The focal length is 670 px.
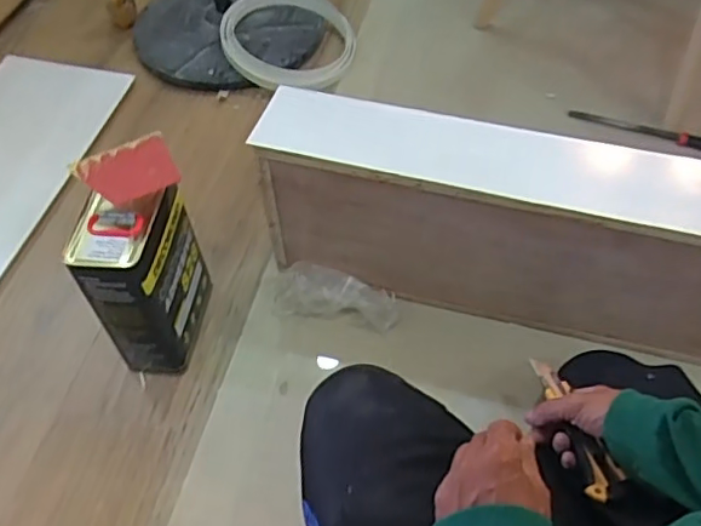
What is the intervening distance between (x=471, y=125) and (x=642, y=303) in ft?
1.020

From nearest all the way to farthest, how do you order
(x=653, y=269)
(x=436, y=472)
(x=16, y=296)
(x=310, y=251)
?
1. (x=436, y=472)
2. (x=653, y=269)
3. (x=310, y=251)
4. (x=16, y=296)

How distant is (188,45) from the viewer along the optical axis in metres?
1.289

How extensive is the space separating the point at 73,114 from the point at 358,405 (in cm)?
90.3

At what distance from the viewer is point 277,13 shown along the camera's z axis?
131.4 cm

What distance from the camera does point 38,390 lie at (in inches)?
36.56

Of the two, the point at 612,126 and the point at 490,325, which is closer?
the point at 490,325

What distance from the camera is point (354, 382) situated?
0.669 m

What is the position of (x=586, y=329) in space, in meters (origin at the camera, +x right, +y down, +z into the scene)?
(0.326, 0.091, 0.913)

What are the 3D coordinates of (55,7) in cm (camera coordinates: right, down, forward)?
(-56.5, -48.8, 132.7)

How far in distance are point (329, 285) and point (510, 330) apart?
26.7cm

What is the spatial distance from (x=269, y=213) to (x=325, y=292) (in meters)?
0.140

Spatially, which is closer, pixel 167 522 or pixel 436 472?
pixel 436 472

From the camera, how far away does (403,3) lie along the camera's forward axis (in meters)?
1.401

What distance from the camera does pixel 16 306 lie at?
1036 mm

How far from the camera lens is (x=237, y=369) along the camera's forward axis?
869 millimetres

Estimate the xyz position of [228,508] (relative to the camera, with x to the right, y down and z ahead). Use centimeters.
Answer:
(-14.5, 29.2, 81.3)

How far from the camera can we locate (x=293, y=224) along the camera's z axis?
90.9 cm

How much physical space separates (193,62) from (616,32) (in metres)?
0.812

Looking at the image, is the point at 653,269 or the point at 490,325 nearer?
the point at 653,269

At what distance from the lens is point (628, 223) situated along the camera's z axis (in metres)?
0.739

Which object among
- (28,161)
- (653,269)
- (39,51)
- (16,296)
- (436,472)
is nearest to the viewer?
(436,472)

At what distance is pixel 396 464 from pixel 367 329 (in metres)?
0.402
